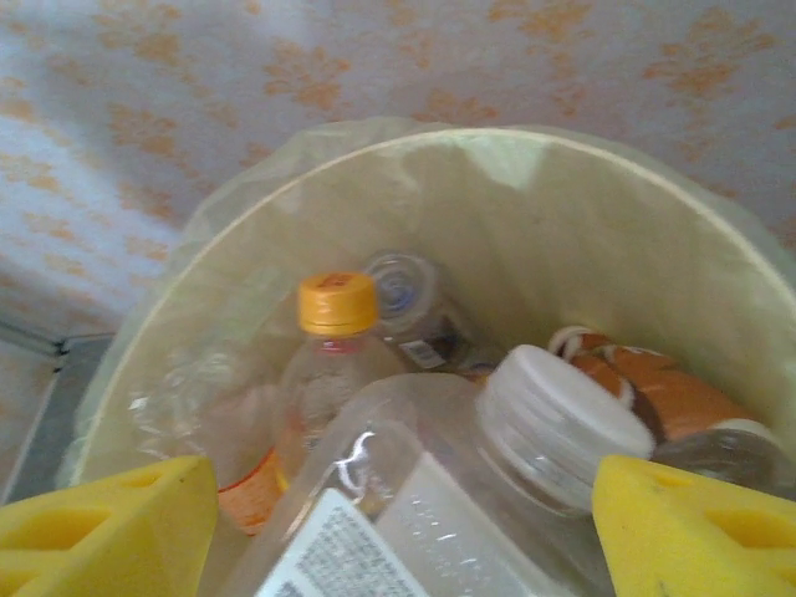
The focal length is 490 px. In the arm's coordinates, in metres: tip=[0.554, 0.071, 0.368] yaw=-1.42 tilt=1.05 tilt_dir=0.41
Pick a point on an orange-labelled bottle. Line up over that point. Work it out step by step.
Orange-labelled bottle: pixel (653, 392)
Spot straight below the gripper: (452, 496)
Gap right in the picture ≈ 0.053 m
Gap up in the picture ≈ 0.036 m
Picture right, in the arm's axes = (cos(yaw), sin(yaw)) = (cos(-1.42), sin(-1.42)) = (0.150, -0.989)
Picture up, in the arm's axes = (-sin(yaw), cos(yaw)) = (0.989, 0.150)
Move = gap right × picture right + gap up × picture up = 0.053 × (0.150, -0.989) + 0.036 × (0.989, 0.150) = (0.044, -0.047) m
Target = tip + move = (0.554, 0.071) + (0.044, -0.047) = (0.598, 0.024) m
Length of the move = √(0.044² + (-0.047)²) = 0.064 m
Lined up before the move (within 0.02 m)? 0.064 ≥ 0.02, so no
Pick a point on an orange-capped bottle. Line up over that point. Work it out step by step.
Orange-capped bottle: pixel (337, 312)
Spot straight below the gripper: (452, 496)
Gap right in the picture ≈ -0.050 m
Gap up in the picture ≈ 0.072 m
Picture right, in the arm's axes = (cos(yaw), sin(yaw)) = (cos(-1.42), sin(-1.42)) = (0.150, -0.989)
Picture up, in the arm's axes = (-sin(yaw), cos(yaw)) = (0.989, 0.150)
Move = gap right × picture right + gap up × picture up = -0.050 × (0.150, -0.989) + 0.072 × (0.989, 0.150) = (0.064, 0.060) m
Target = tip + move = (0.554, 0.071) + (0.064, 0.060) = (0.618, 0.131) m
Length of the move = √(0.064² + 0.060²) = 0.088 m
Lined up before the move (within 0.02 m)? 0.088 ≥ 0.02, so no
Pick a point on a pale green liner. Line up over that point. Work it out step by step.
Pale green liner: pixel (535, 212)
Spot straight below the gripper: (452, 496)
Gap right in the picture ≈ 0.026 m
Gap up in the picture ≈ 0.125 m
Picture right, in the arm's axes = (cos(yaw), sin(yaw)) = (cos(-1.42), sin(-1.42)) = (0.150, -0.989)
Picture up, in the arm's axes = (-sin(yaw), cos(yaw)) = (0.989, 0.150)
Move = gap right × picture right + gap up × picture up = 0.026 × (0.150, -0.989) + 0.125 × (0.989, 0.150) = (0.128, -0.007) m
Target = tip + move = (0.554, 0.071) + (0.128, -0.007) = (0.682, 0.064) m
Length of the move = √(0.128² + (-0.007)²) = 0.128 m
Lined up before the move (within 0.02 m)? 0.128 ≥ 0.02, so no
